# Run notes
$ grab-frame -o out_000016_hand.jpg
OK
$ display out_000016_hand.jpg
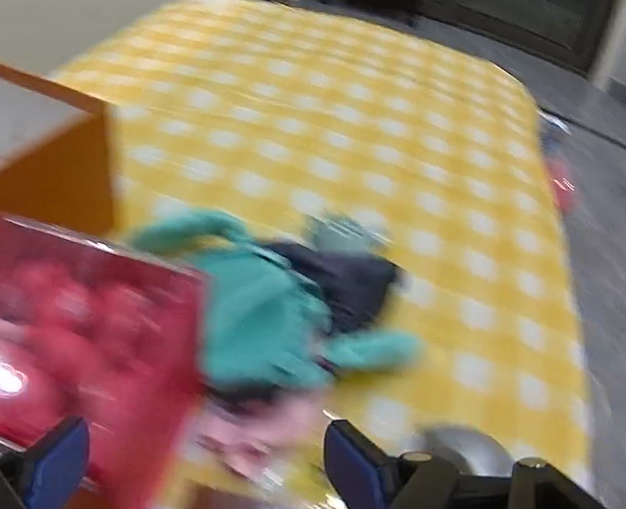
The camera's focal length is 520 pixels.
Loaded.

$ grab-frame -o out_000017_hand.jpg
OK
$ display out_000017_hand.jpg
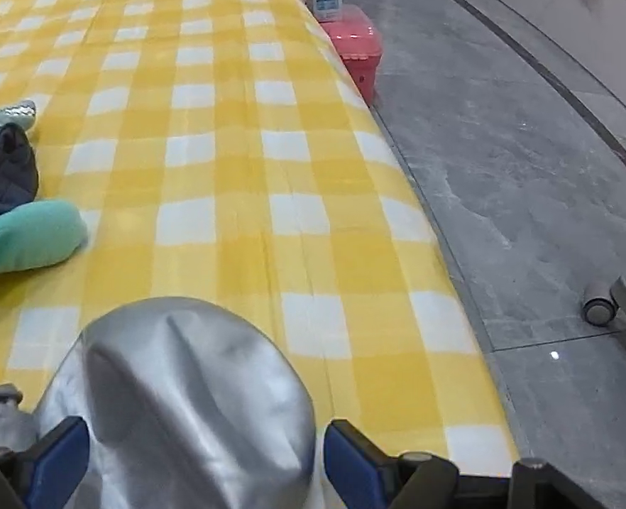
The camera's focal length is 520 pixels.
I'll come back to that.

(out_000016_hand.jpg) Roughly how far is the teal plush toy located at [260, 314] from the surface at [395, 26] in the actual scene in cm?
220.6 centimeters

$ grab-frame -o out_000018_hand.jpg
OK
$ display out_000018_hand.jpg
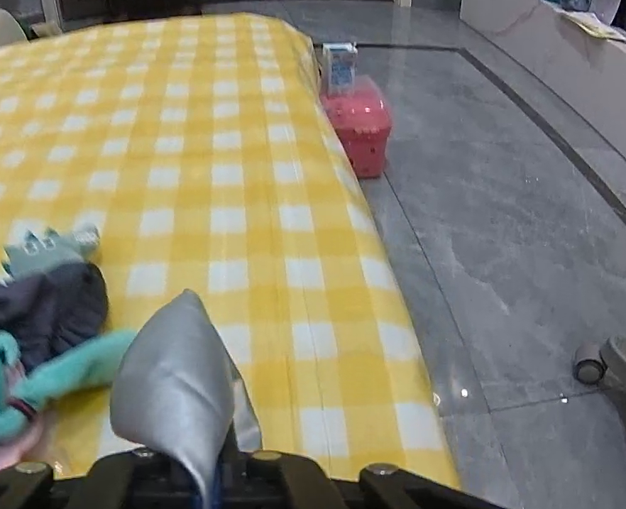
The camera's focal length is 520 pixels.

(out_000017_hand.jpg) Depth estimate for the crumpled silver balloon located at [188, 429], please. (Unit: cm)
12.6 centimeters

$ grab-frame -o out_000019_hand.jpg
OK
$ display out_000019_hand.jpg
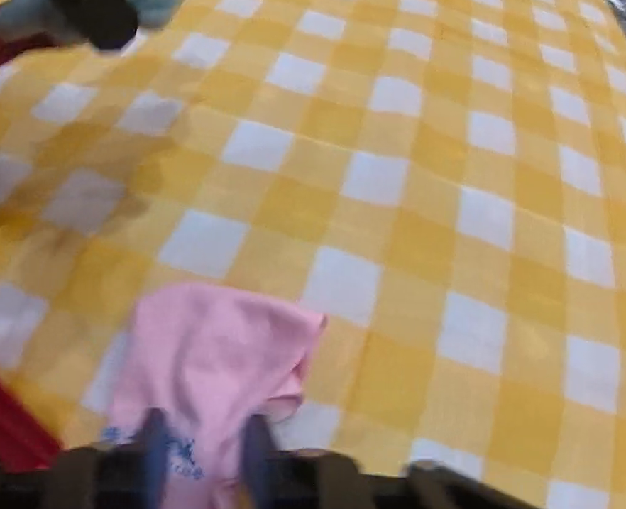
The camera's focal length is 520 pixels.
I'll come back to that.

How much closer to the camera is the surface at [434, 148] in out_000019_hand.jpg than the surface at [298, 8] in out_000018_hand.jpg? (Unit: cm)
205.1 centimeters

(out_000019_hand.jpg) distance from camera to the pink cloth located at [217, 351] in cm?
15.3 centimeters

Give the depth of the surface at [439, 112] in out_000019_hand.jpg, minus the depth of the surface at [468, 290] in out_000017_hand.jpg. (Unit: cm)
-51.4 centimeters

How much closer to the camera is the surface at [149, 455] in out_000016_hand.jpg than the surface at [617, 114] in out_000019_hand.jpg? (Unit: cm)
8.4 centimeters

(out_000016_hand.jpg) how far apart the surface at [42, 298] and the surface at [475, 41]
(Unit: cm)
249.9 centimeters

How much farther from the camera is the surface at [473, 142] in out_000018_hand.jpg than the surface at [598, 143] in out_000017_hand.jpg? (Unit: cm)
23.1 centimeters

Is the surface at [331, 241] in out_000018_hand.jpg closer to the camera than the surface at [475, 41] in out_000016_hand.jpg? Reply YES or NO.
YES

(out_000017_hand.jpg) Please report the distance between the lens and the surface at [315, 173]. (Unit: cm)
27.4 centimeters

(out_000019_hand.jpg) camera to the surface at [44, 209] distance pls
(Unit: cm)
20.4 centimeters

